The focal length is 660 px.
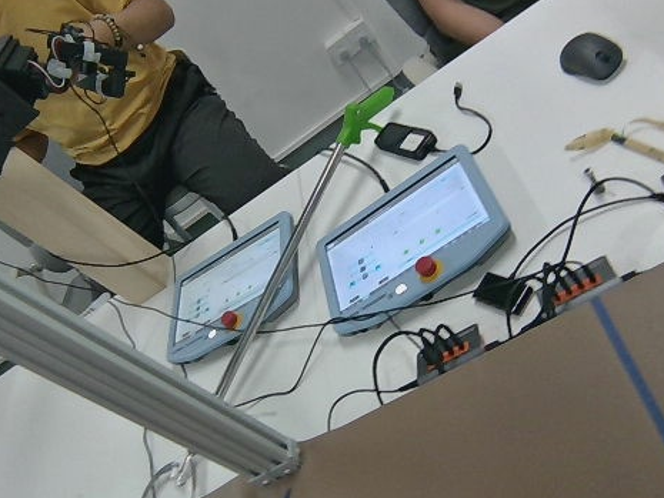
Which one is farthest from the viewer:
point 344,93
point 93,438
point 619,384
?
point 344,93

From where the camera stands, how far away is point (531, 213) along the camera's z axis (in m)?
0.894

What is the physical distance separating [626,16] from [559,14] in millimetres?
128

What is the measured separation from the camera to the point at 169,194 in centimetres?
171.5

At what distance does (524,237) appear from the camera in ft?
2.883

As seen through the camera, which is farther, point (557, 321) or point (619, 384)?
point (557, 321)

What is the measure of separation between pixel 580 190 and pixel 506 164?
0.142 meters

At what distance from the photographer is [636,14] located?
988 mm

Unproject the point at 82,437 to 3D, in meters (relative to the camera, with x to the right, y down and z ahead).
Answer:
(-0.486, 0.367, 1.284)

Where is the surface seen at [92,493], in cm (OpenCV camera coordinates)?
(-42.3, 43.1, 116.3)

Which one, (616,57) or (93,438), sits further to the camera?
(93,438)

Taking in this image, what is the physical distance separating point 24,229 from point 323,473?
0.838 m

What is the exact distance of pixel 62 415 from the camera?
1.376m

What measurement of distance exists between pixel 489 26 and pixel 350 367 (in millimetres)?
809

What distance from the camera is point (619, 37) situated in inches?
38.75

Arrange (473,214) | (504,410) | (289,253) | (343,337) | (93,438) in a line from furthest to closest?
(93,438) > (289,253) > (343,337) > (473,214) > (504,410)

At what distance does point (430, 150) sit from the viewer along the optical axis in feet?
3.624

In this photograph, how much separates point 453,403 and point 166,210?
1.224 m

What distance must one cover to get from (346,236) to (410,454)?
46.5cm

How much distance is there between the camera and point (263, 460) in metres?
0.733

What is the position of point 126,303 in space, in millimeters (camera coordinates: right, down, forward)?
(-456, 121, 1467)

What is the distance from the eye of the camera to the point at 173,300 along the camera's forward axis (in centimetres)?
129.7

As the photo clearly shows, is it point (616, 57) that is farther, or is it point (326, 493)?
point (616, 57)
